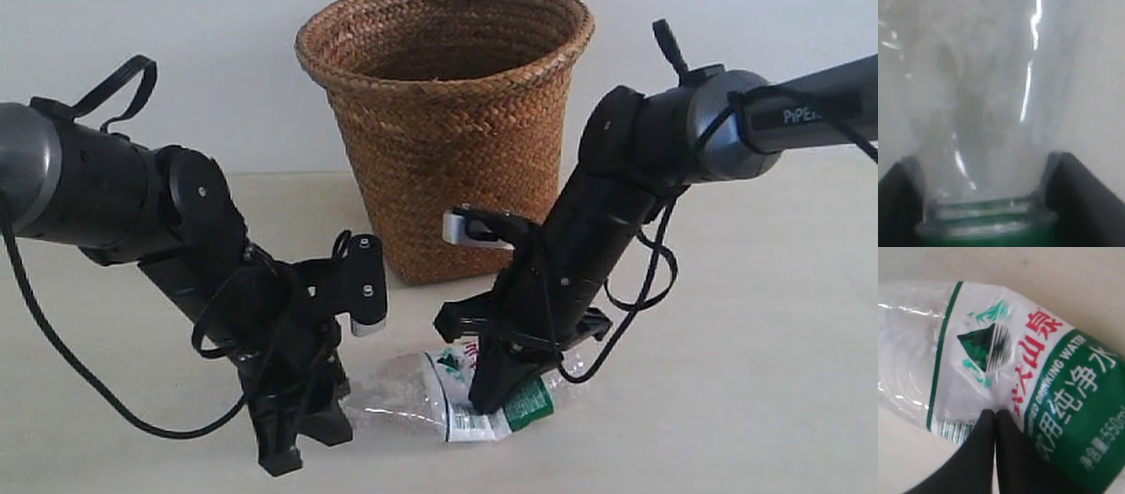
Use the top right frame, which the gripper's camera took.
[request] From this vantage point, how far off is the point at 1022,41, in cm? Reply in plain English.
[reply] The range from the camera to the point at 1022,41 is 12.9 centimeters.
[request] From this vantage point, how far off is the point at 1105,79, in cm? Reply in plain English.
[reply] The range from the camera to the point at 1105,79 is 13.6 centimeters.
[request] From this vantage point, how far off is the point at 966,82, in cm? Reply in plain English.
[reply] The range from the camera to the point at 966,82 is 12.8 centimeters.
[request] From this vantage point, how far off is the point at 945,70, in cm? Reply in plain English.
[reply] The range from the camera to the point at 945,70 is 12.8 centimeters.
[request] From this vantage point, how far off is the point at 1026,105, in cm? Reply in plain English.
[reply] The range from the camera to the point at 1026,105 is 13.2 centimeters.
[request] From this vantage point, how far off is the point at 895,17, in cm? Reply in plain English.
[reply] The range from the camera to the point at 895,17 is 12.7 centimeters.
